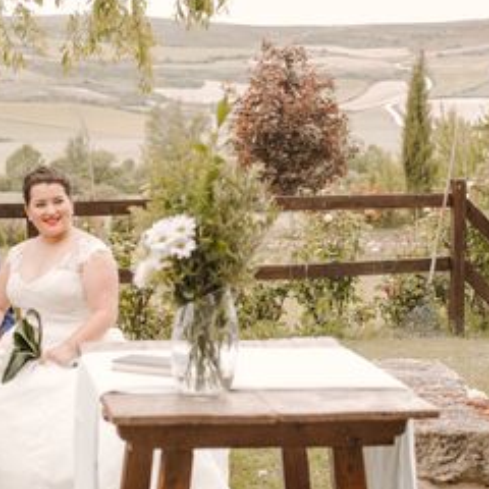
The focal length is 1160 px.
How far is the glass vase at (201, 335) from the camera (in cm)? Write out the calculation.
Endpoints: (209, 293), (209, 393)
Physical span ≈ 27.9 cm
Span in pixels = 393 - 293 = 100 px
Distance from the camera = focal length · physical span / span in pixels = 1160 · 27.9 / 100 = 323.6 cm
